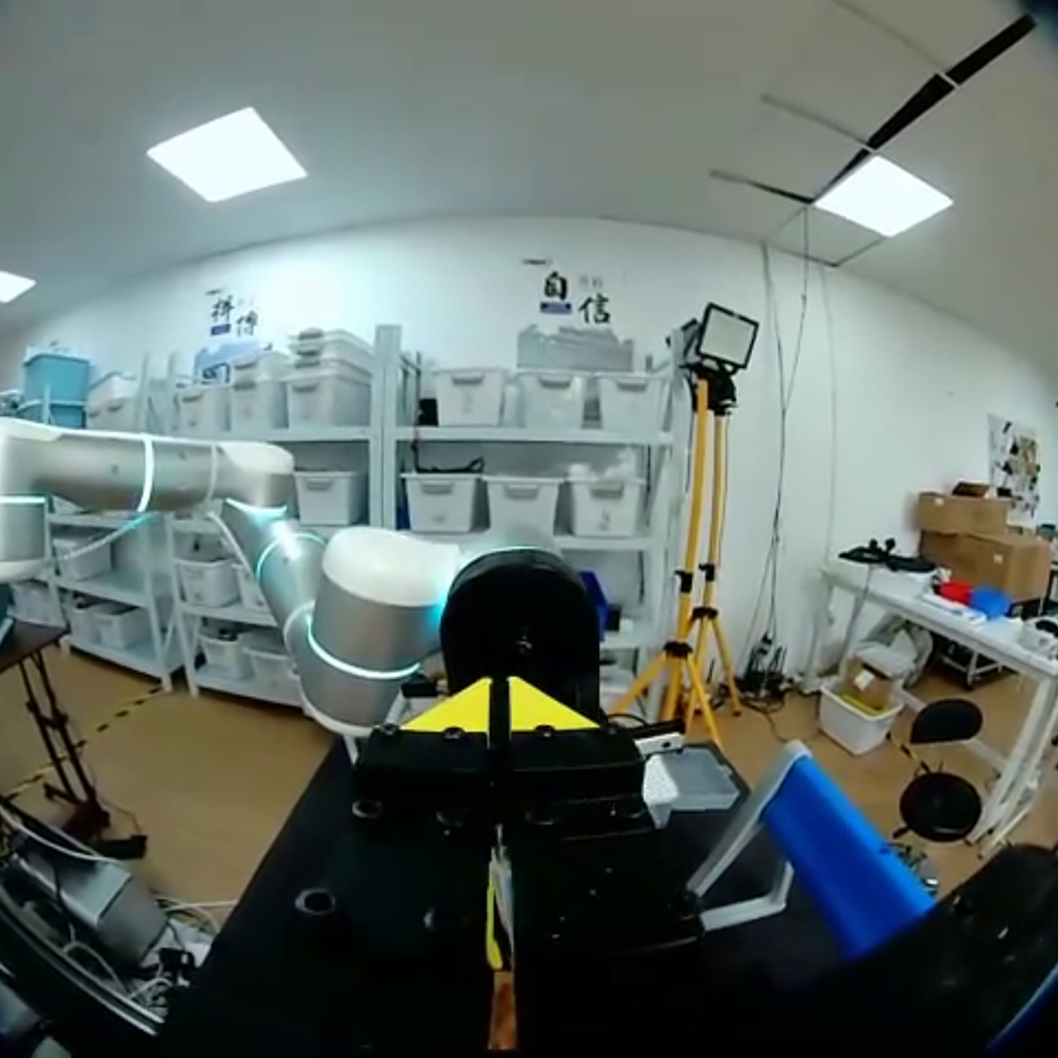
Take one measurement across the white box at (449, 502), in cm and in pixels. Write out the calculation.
Actual size ≈ 25.8 cm
Endpoints: (408, 502), (474, 502)
Size in the image = 474 - 408 = 66 px
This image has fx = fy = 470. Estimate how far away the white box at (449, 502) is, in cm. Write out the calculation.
Depth = focal length * actual size / size in the image = 470 * 25.8 / 66 = 183.7 cm
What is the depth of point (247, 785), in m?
1.418
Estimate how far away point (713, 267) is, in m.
2.169
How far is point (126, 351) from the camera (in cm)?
231.4
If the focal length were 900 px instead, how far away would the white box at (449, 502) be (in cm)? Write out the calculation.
Depth = focal length * actual size / size in the image = 900 * 25.8 / 66 = 351.8 cm
